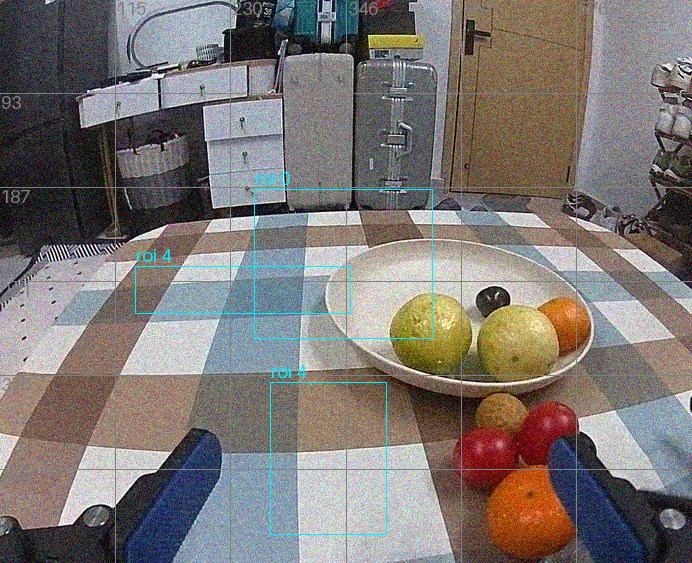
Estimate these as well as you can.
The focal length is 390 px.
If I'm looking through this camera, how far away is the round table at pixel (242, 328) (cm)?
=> ~28.7 cm
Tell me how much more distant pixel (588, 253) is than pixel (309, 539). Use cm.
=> ~26.8 cm
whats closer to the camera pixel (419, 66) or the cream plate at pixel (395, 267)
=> the cream plate at pixel (395, 267)
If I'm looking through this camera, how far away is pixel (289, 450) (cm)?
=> ~18.9 cm
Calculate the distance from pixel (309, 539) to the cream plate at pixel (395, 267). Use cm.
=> ~24.2 cm
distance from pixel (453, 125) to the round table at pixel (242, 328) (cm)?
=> ~207.4 cm
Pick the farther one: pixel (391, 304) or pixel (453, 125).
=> pixel (453, 125)
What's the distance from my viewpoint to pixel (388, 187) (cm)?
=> ~166.7 cm
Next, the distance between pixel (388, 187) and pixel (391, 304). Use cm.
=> ~143.5 cm
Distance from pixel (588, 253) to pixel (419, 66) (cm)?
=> ~132.8 cm
